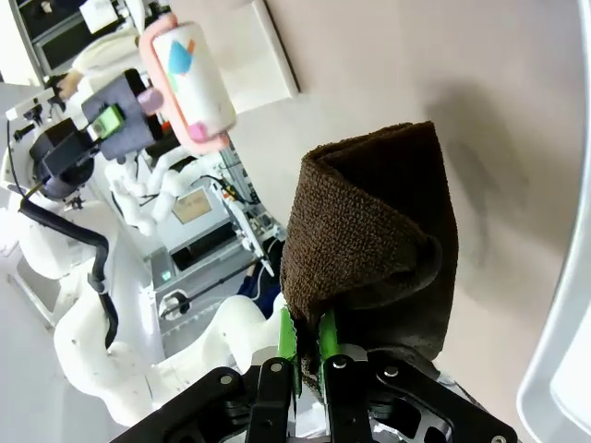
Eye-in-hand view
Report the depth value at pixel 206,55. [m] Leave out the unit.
0.260
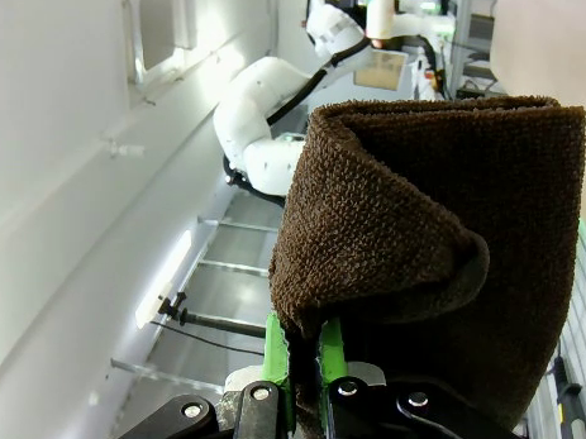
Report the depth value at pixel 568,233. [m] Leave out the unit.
0.116
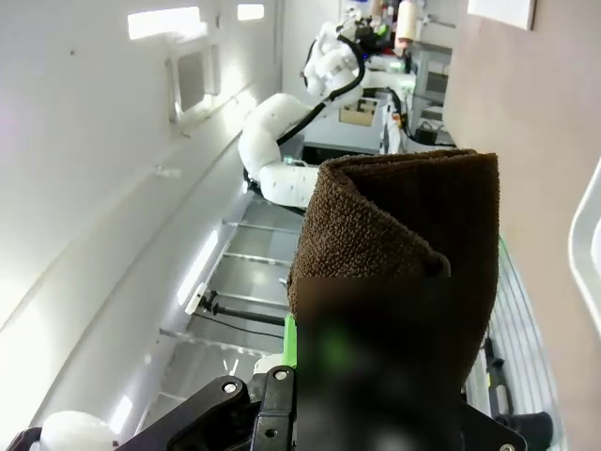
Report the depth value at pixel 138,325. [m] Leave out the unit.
2.570
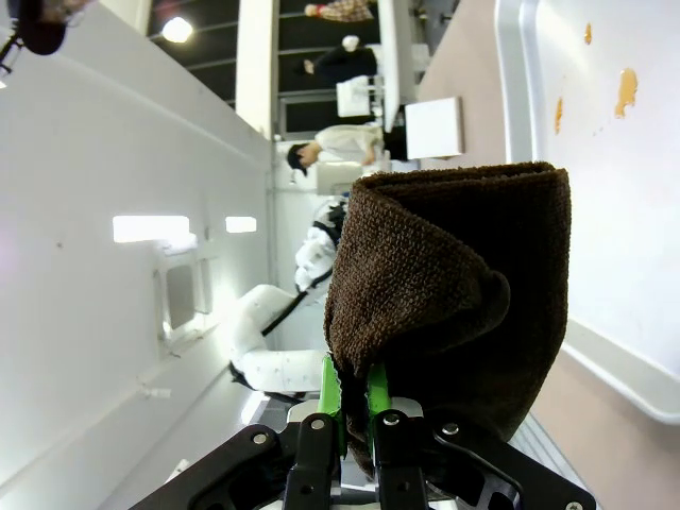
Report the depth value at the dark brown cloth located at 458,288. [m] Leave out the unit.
0.106
